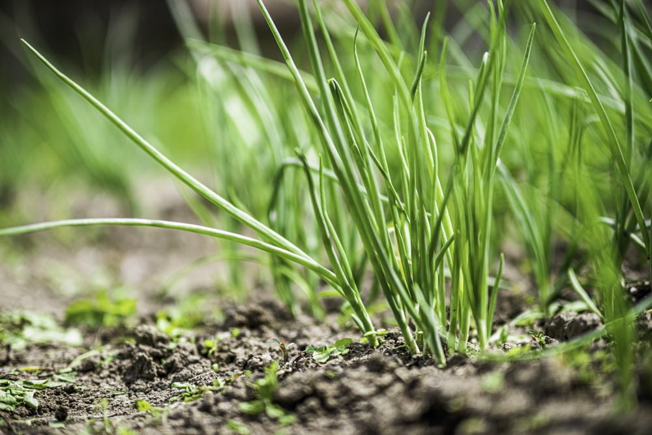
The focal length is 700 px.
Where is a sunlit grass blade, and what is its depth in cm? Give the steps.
Location: (173, 165)
Opposite edges: (23, 42), (308, 259)
Span in pixels = √((308 - 23)² + (259 - 42)²) = 358 px
True span ≈ 16.0 cm
Depth = focal length · true span / span in pixels = 700 · 16.0 / 358 = 31.3 cm
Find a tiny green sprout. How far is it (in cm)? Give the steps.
Location: (267, 398)
Opposite edges: (265, 369), (279, 423)
Span in pixels = √((279 - 265)² + (423 - 369)²) = 56 px
True span ≈ 2.3 cm
Depth = focal length · true span / span in pixels = 700 · 2.3 / 56 = 28.7 cm
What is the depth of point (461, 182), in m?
0.313
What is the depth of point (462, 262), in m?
0.313
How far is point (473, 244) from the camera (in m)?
0.316
